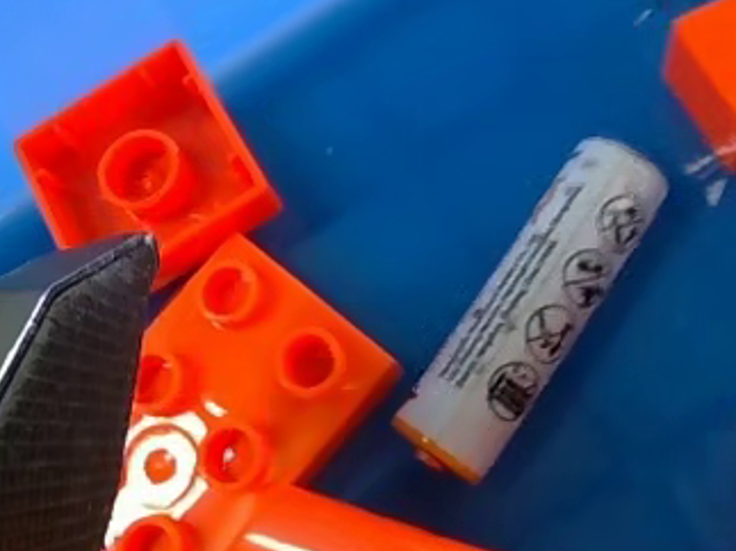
Q: How far would I have to move to get from the point at (586, 165) to the point at (388, 155) in a straight line, in cm? Digits only.
A: 3.2
Q: How far would I have to move to get from the point at (534, 87) to the point at (721, 251) in a straight line, in cm? Digits only.
A: 3.8
Q: How far would I have to move to get from the point at (450, 215) to the point at (158, 344) in a straight line, in cm? Digits only.
A: 4.7
Q: How far back from the lens is the point at (450, 215), in cm? Digits only.
A: 13.6
Q: what is distance of the point at (158, 344) to the camera
Answer in cm. Digits only.
A: 12.4
Q: does the point at (534, 87) exceed 19 cm in distance from the camera
Reply YES or NO.
A: NO
